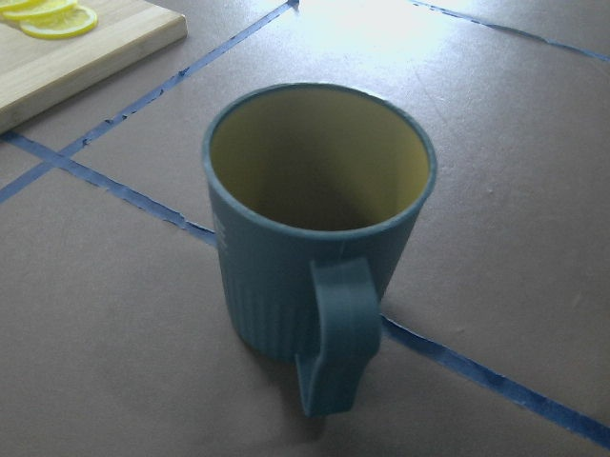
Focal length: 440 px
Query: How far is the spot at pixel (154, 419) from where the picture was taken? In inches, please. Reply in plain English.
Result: The estimated depth of the spot at pixel (154, 419) from the camera is 7.2 in.
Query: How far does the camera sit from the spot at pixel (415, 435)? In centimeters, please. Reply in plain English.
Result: From where the picture was taken, the spot at pixel (415, 435) is about 18.5 cm away.
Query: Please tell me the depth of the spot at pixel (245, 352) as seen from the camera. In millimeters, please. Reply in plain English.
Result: In camera coordinates, the spot at pixel (245, 352) has a depth of 204 mm.
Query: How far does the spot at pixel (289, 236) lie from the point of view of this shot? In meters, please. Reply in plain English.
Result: Looking through the camera, the spot at pixel (289, 236) is about 0.132 m away.
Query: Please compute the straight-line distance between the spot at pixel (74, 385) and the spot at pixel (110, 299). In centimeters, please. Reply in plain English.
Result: The actual distance between the spot at pixel (74, 385) and the spot at pixel (110, 299) is close to 4.3 cm.
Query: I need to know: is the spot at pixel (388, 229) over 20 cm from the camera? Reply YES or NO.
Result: NO
